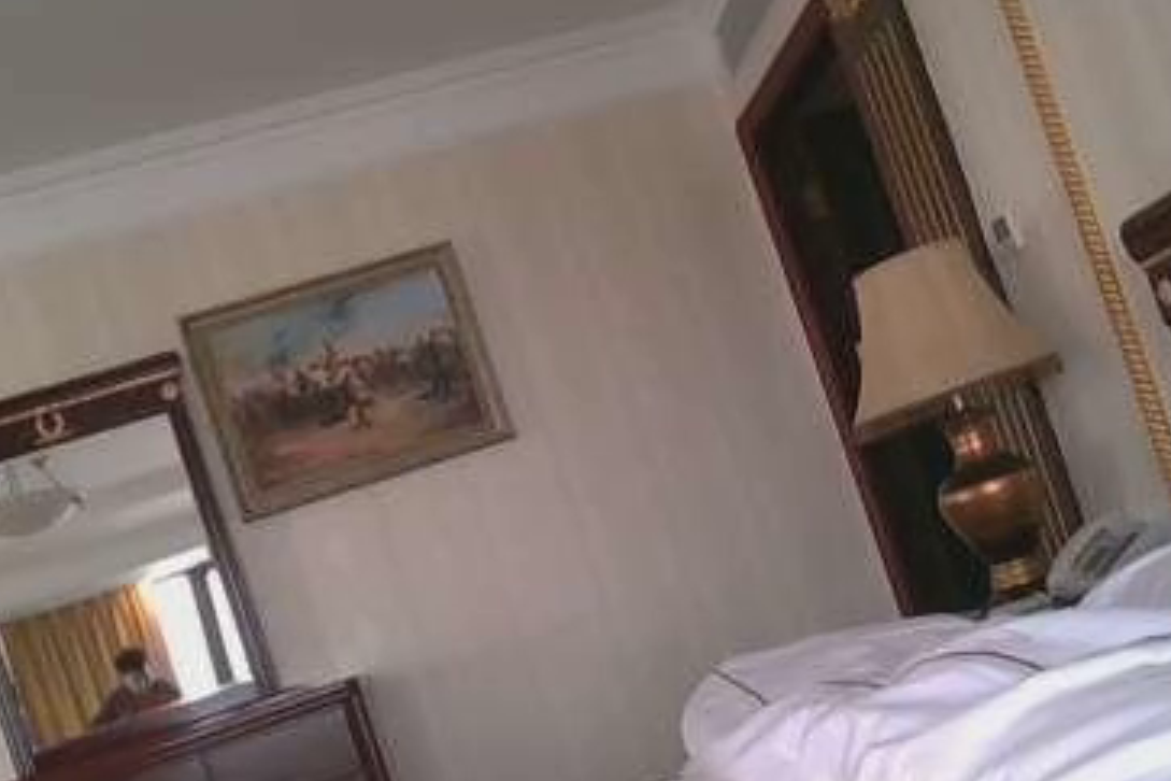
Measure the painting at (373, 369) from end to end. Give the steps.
Real size ≈ 76.7 cm
Opposite edges: (214, 420), (478, 337)
Size in pixels = √((478 − 214)² + (420 − 337)²) = 277 px
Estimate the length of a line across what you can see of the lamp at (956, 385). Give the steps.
Real size ≈ 57.7 cm
Opposite edges: (956, 240), (956, 534)
Size in pixels = 534 − 240 = 294 px
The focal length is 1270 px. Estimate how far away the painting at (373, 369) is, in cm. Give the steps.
Distance from the camera = focal length × real size ÷ size in pixels = 1270 × 76.7 ÷ 277 = 351.7 cm
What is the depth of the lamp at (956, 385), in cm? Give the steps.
Distance from the camera = focal length × real size ÷ size in pixels = 1270 × 57.7 ÷ 294 = 249.2 cm
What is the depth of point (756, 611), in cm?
369.4
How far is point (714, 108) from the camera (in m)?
3.804
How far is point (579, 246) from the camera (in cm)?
370.1
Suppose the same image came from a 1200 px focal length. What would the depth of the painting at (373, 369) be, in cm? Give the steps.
Distance from the camera = focal length × real size ÷ size in pixels = 1200 × 76.7 ÷ 277 = 332.3 cm
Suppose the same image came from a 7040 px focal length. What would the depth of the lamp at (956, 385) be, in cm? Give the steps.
Distance from the camera = focal length × real size ÷ size in pixels = 7040 × 57.7 ÷ 294 = 1381.7 cm
